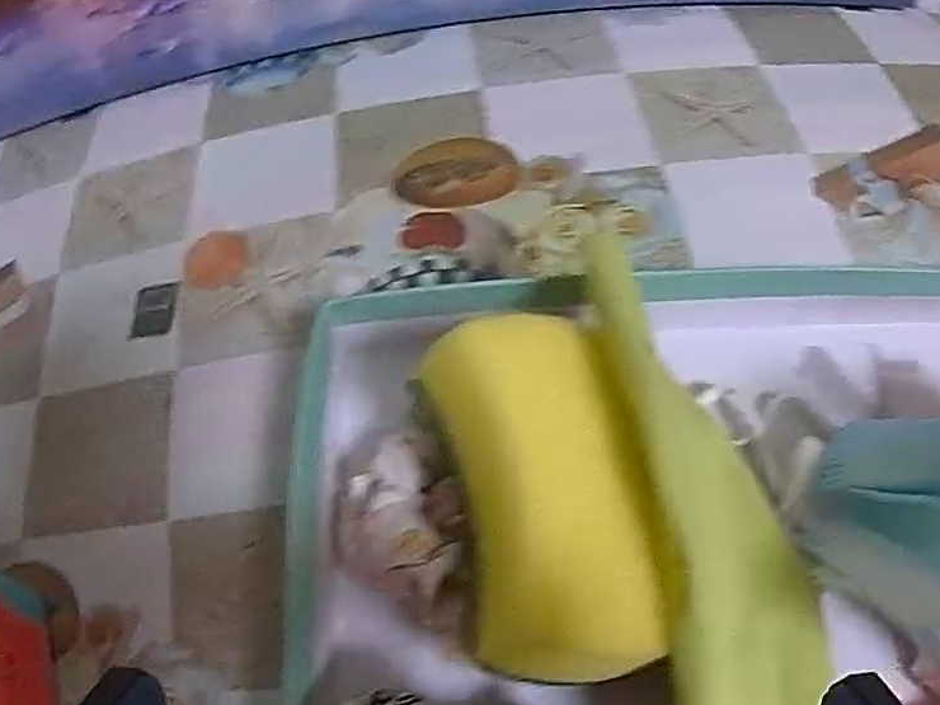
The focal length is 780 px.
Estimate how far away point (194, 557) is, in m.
0.249
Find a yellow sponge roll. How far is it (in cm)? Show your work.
Location: (536, 492)
Edges: (507, 314), (586, 683)
Span in the image = √((586 − 507)² + (683 − 314)²) = 377 px
Real span ≈ 9.7 cm
Distance = focal length × real span ÷ span in the image = 780 × 9.7 ÷ 377 = 20.1 cm
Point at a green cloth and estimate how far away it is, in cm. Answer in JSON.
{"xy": [739, 670], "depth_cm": 17.9}
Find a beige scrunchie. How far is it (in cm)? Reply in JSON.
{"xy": [384, 517], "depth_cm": 22.1}
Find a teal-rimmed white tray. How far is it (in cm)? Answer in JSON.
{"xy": [310, 568], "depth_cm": 22.5}
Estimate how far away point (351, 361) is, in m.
0.265
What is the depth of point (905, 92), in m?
0.310
